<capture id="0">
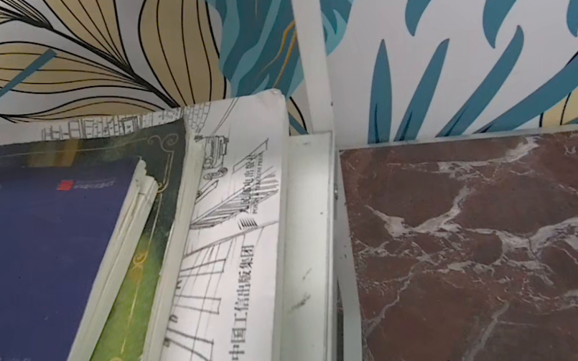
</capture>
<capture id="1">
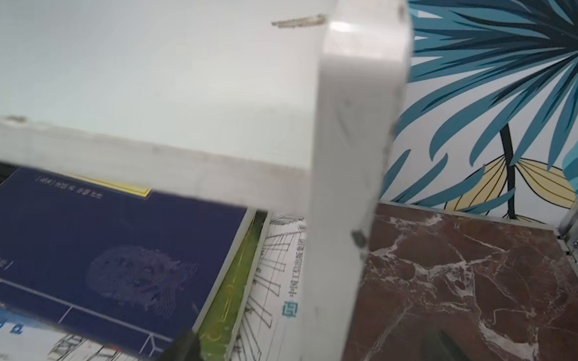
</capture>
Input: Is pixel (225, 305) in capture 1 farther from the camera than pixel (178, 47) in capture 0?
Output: no
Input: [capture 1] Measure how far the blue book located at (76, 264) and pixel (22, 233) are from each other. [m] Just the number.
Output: 0.050
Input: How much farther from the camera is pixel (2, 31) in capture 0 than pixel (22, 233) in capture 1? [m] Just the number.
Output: 0.234
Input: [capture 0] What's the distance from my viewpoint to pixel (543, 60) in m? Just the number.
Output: 0.479
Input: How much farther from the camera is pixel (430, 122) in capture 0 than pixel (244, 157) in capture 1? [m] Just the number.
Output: 0.462
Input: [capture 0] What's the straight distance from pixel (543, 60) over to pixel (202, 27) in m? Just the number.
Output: 0.315
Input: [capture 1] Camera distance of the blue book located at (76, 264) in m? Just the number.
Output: 0.215
